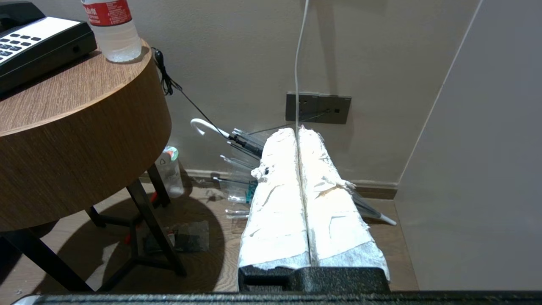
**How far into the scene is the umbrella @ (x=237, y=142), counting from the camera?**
79.9 cm

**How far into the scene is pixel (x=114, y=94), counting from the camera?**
39.0 cm

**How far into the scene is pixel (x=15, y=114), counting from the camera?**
36.5 cm

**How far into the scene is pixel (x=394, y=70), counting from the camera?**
68.1 cm

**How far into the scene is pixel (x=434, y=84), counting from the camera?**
69.6 cm

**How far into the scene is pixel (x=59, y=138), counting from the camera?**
35.1 cm

